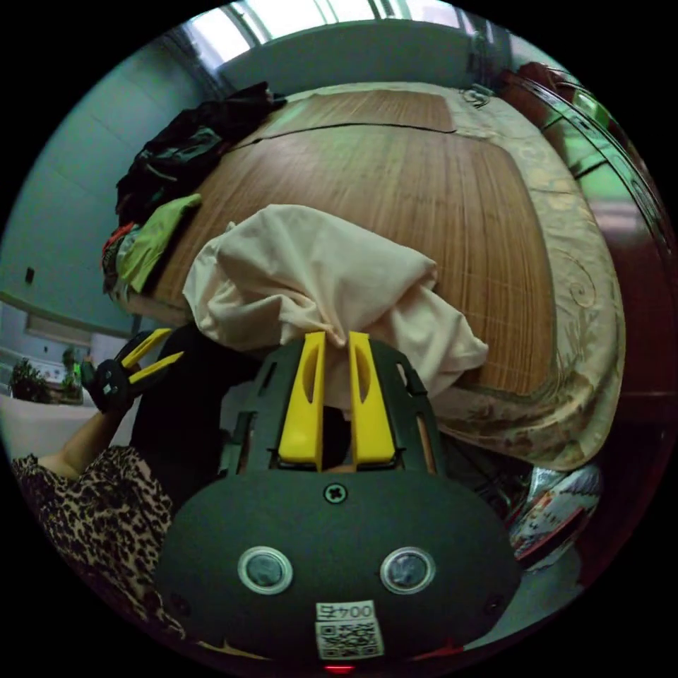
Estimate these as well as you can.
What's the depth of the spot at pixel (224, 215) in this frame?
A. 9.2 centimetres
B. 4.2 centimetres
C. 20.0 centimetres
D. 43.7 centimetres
D
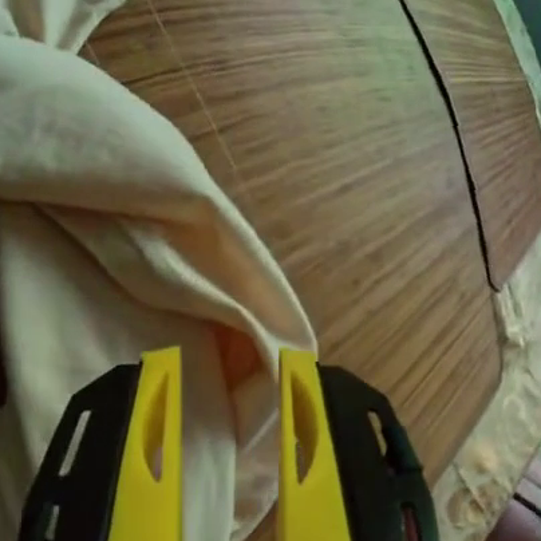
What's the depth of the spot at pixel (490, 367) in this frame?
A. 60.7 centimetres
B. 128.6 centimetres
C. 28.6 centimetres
A
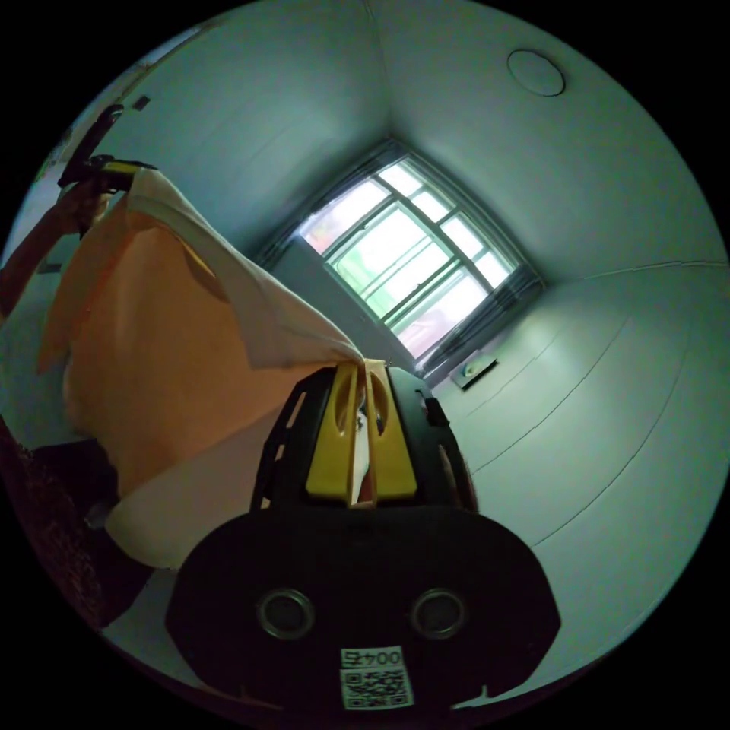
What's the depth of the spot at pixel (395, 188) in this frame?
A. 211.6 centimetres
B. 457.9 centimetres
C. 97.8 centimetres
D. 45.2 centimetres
A
